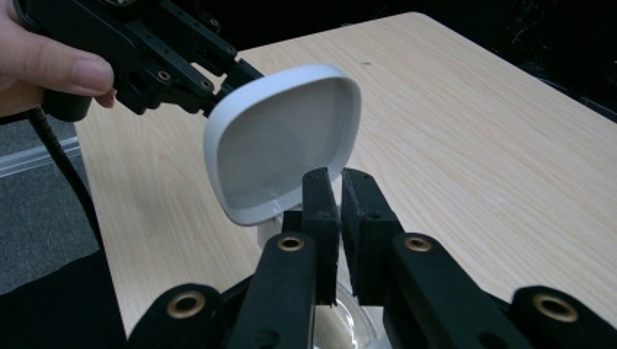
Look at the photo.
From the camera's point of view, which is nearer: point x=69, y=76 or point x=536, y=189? Point x=69, y=76
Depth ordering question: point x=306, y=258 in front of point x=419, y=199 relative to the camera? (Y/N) Y
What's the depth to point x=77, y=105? About 19.8 cm
